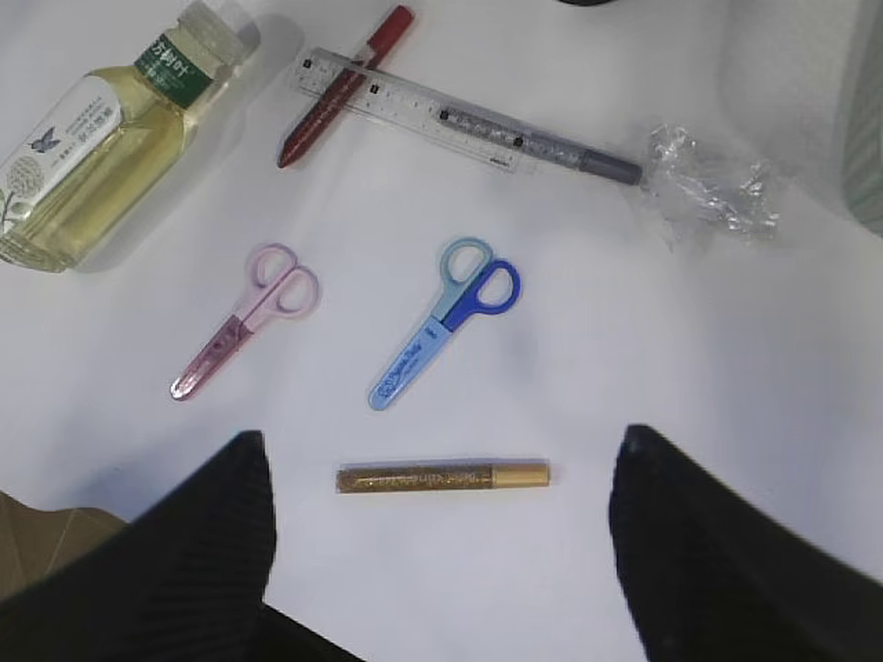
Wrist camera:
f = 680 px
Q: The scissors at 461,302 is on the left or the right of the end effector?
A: right
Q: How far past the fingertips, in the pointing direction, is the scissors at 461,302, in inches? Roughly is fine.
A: 11 in
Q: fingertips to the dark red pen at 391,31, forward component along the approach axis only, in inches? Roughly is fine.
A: 15 in
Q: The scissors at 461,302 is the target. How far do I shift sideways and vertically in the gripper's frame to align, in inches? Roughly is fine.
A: right: 1 in / down: 4 in
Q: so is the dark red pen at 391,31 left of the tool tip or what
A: yes
